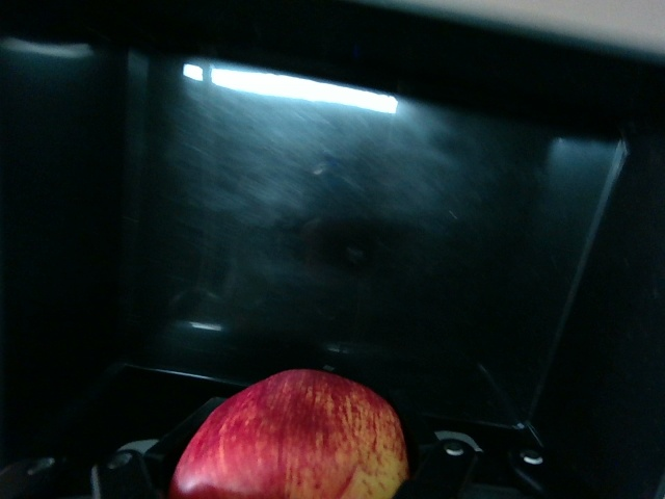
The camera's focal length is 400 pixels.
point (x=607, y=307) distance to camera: 9.7 inches
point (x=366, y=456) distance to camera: 4.3 inches
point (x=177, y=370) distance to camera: 11.5 inches
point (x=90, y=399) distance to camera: 9.8 inches
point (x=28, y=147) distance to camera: 6.9 inches
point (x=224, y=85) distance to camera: 9.4 inches
